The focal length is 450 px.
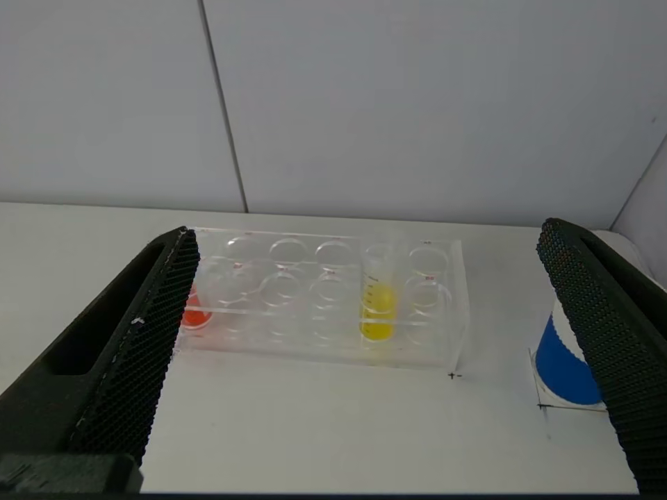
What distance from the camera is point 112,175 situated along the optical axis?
19.15 inches

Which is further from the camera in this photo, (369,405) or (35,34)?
(35,34)

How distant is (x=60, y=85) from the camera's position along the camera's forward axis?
41.3cm

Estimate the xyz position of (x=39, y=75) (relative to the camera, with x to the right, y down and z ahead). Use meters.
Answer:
(-0.266, -0.158, 0.408)

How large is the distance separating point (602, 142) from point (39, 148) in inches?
21.82

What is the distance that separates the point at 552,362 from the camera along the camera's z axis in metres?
0.320

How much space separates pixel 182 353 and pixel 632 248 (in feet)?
1.438

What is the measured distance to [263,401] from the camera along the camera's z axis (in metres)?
0.345

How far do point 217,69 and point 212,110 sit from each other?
0.040 meters

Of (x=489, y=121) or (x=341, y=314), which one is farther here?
(x=489, y=121)

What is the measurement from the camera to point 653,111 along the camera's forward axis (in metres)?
0.386

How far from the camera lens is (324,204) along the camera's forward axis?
0.488 meters

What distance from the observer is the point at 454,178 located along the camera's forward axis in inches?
17.72

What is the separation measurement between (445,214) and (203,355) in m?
0.281

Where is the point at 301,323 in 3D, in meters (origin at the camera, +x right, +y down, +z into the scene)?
(-0.027, 0.061, 0.376)

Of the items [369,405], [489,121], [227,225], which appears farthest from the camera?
[227,225]

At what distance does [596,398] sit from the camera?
0.316m
